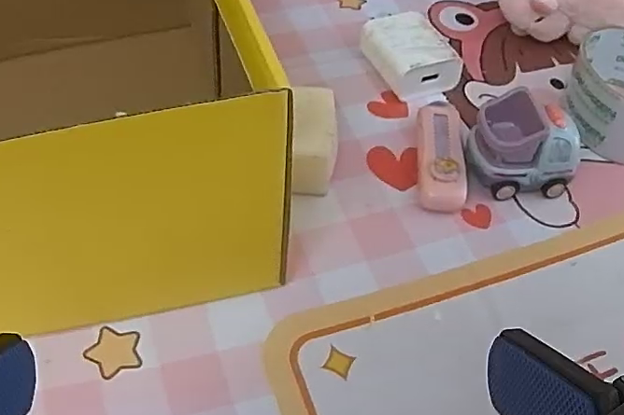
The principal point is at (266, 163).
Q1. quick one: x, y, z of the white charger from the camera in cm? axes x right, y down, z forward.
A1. (8.3, -6.6, 39.4)

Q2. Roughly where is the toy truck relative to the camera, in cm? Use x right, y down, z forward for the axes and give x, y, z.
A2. (13.0, -1.1, 33.1)

